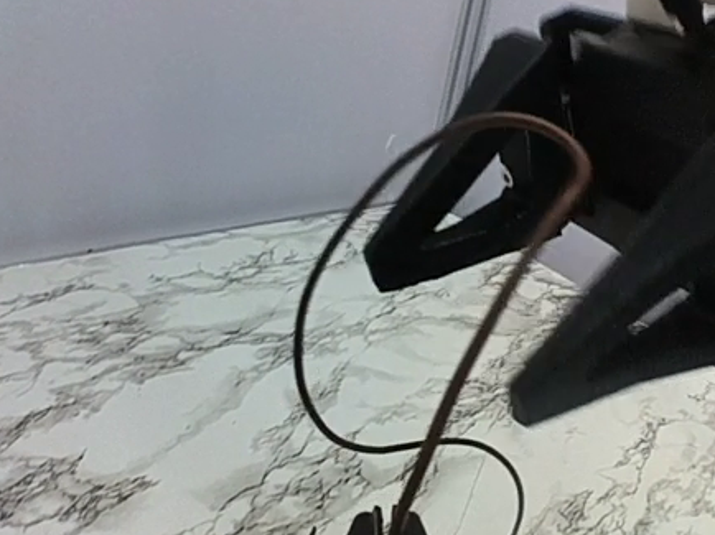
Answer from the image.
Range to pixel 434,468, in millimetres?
377 millimetres or so.
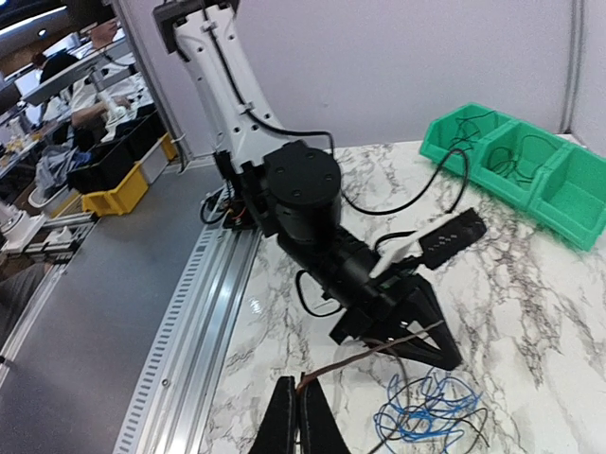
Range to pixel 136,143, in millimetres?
761 millimetres or so.
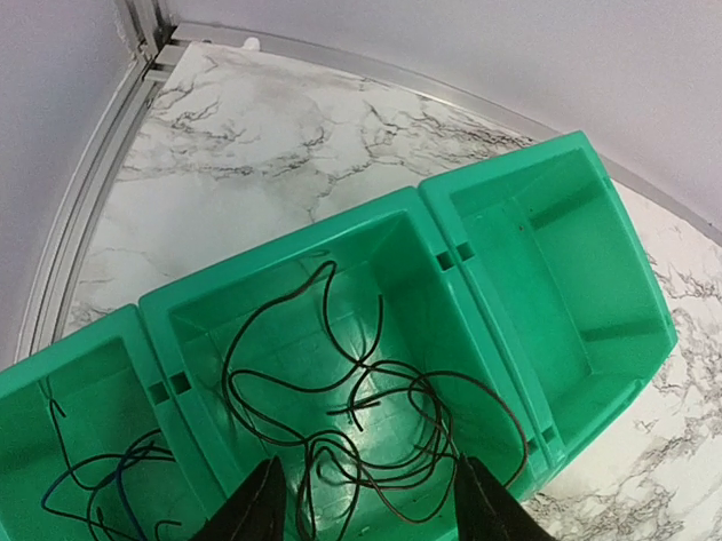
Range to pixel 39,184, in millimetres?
209 millimetres or so.
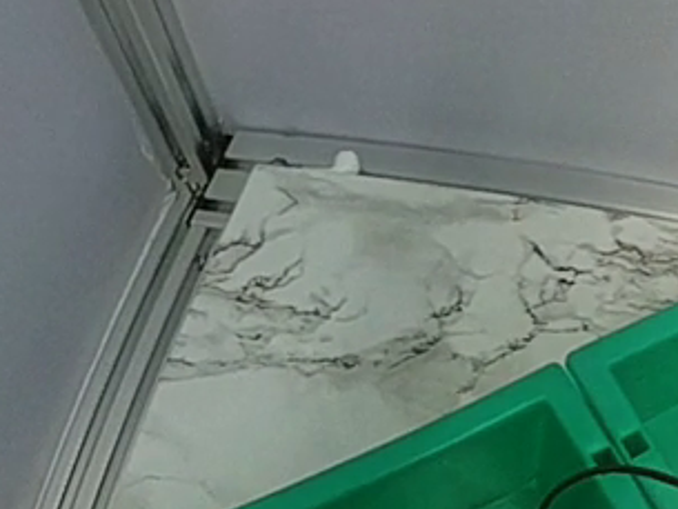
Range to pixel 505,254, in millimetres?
335 millimetres or so.
